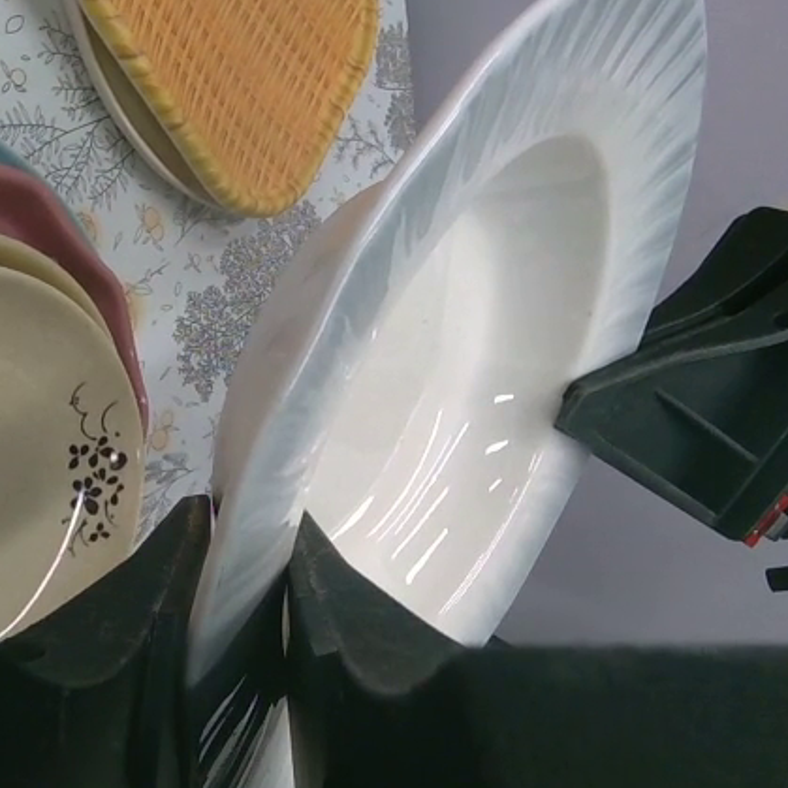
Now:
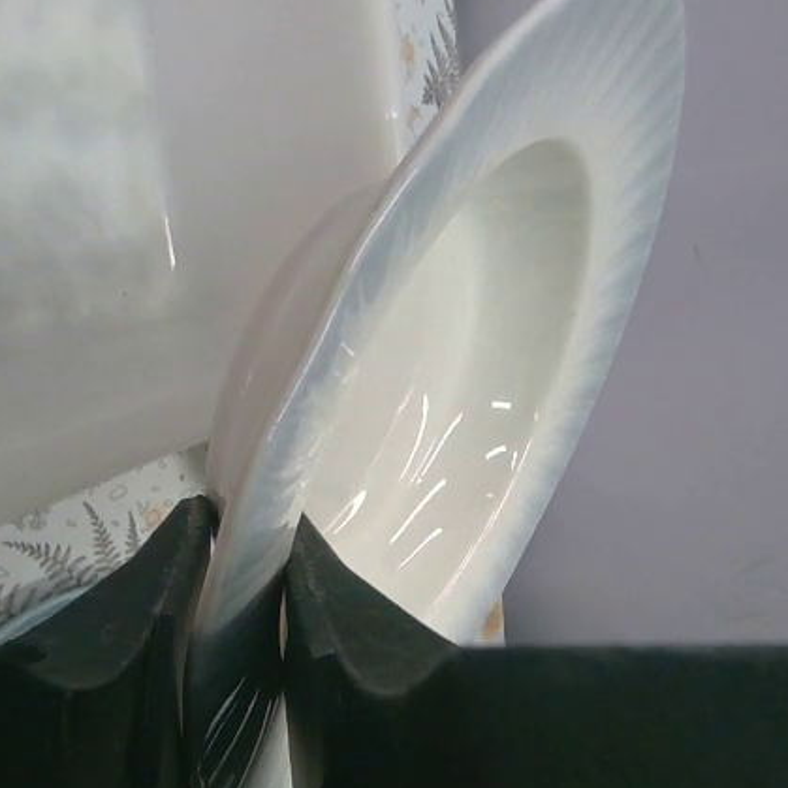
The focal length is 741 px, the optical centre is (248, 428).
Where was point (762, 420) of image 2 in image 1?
[732, 38]
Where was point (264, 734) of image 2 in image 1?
moved
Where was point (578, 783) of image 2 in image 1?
on the gripper
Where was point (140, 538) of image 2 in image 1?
out of view
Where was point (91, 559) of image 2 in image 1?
out of view
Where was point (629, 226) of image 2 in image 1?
moved
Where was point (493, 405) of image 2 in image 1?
moved
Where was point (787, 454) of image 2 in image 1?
[757, 78]
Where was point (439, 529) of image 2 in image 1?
moved
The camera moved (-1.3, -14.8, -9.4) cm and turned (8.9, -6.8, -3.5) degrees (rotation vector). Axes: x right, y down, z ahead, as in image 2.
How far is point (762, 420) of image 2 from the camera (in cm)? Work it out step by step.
Match in image 1: (732, 38)
Lens distortion: too large to triangulate
Estimated depth ≈ 54.4 cm
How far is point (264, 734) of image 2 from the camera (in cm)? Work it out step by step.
Match in image 1: it moved, so can't triangulate
Estimated depth ≈ 12.7 cm
